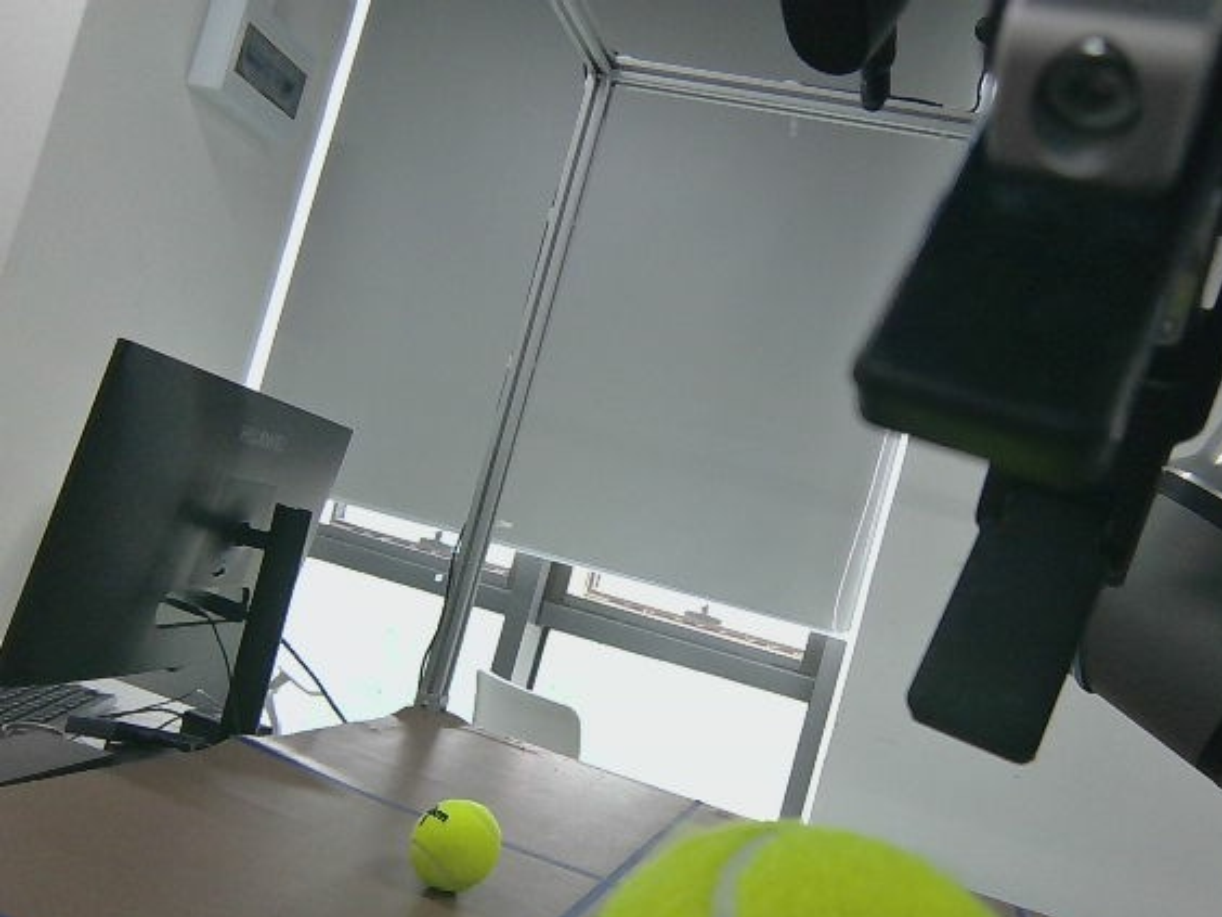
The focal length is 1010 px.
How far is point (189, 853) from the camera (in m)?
0.708
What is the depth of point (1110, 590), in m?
0.470
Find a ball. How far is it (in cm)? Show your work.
Location: (456, 844)
Opposite edges: (456, 801), (456, 892)
Size in pixels = 892 - 801 = 91 px
Physical size ≈ 6.6 cm
Distance from the camera = focal length * physical size / size in pixels = 1010 * 6.6 / 91 = 73.3 cm
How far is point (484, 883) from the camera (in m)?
0.804
